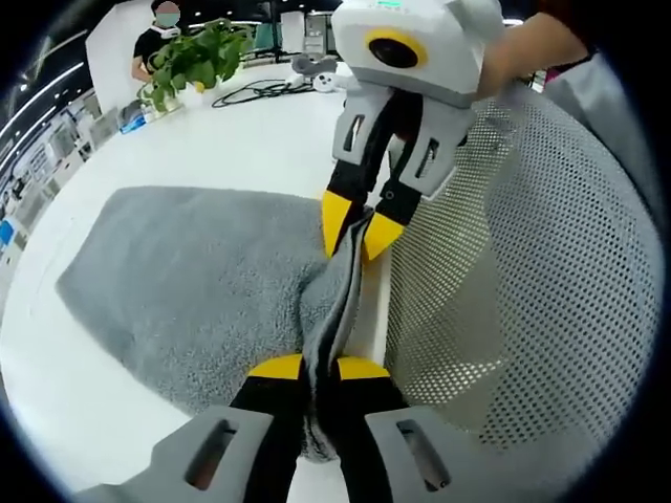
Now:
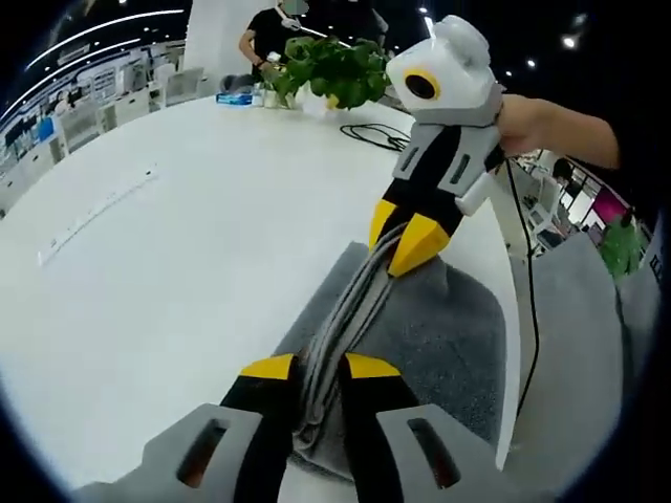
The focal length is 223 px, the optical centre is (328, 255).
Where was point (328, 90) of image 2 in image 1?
[189, 80]
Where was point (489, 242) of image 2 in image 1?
hidden
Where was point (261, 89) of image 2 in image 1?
[147, 107]
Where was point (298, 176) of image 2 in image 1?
[153, 165]
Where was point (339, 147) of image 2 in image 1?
[200, 122]
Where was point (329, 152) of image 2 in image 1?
[188, 131]
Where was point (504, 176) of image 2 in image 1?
hidden
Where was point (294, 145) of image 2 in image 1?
[162, 141]
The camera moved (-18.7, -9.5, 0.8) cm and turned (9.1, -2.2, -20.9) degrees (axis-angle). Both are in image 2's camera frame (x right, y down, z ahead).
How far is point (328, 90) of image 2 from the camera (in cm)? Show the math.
In image 1: (189, 80)
Lens distortion: too large to triangulate
Estimated depth ≈ 47.4 cm
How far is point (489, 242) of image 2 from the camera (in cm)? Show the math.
In image 1: hidden, so can't triangulate
Estimated depth ≈ 33.0 cm
